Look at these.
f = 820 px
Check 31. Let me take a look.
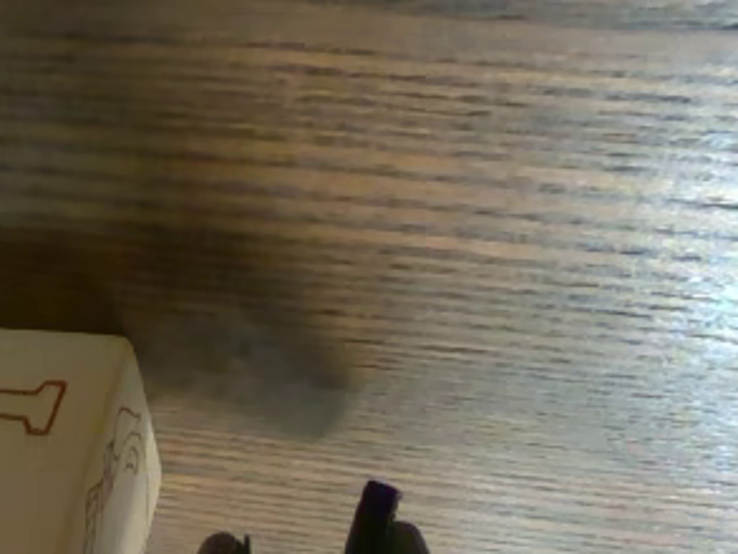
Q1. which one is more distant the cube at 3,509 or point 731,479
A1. point 731,479

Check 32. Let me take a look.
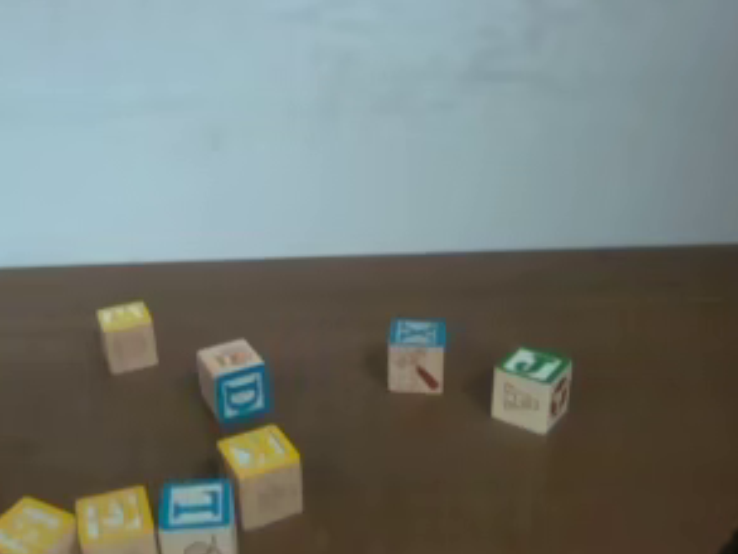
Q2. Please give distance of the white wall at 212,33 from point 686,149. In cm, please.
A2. 34.9 cm

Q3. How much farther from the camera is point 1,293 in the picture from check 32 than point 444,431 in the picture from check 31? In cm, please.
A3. 48.8 cm

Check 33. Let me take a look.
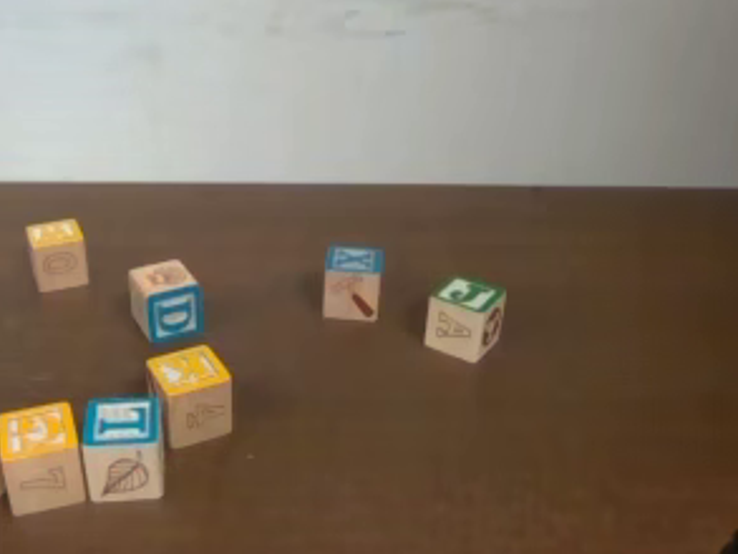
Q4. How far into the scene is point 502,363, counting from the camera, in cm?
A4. 43.6 cm

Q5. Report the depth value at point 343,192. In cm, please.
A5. 61.4 cm

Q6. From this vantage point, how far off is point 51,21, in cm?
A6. 54.7 cm

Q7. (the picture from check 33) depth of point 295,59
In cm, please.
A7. 57.9 cm

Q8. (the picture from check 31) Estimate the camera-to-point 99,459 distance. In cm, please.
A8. 8.4 cm

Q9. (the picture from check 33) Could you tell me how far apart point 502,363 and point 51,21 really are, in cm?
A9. 38.2 cm

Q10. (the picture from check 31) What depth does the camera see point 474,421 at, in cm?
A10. 10.1 cm

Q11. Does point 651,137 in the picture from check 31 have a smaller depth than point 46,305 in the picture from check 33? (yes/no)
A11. yes

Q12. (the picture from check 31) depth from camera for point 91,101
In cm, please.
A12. 7.3 cm

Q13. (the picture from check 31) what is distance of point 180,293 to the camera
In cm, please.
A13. 8.9 cm

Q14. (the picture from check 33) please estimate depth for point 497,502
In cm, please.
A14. 34.7 cm

